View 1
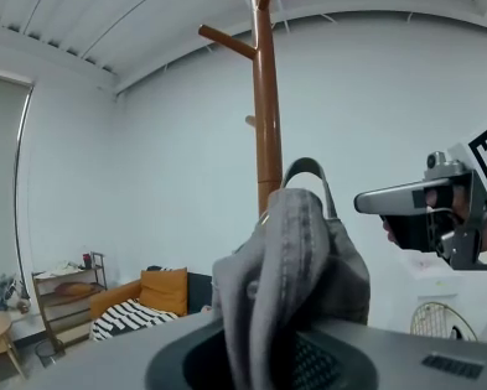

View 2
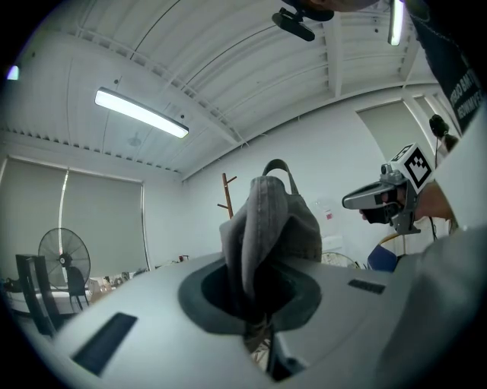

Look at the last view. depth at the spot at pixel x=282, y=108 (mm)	1611
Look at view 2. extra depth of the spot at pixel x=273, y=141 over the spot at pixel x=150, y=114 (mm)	1033
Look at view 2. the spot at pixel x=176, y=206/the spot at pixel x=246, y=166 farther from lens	spot at pixel x=176, y=206
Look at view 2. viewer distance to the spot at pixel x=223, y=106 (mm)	1424
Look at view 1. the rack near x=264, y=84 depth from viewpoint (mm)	242
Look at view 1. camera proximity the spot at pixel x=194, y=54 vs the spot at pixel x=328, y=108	spot at pixel x=328, y=108
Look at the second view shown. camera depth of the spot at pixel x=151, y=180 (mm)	2258
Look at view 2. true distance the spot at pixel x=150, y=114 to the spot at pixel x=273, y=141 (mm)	1843
